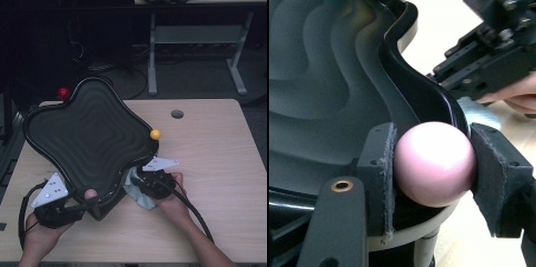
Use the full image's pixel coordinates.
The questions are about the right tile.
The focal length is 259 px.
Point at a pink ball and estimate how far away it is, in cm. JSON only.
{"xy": [434, 163], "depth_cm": 8.5}
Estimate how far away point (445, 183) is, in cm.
8.5
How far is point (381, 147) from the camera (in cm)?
8.2
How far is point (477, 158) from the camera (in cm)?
9.2
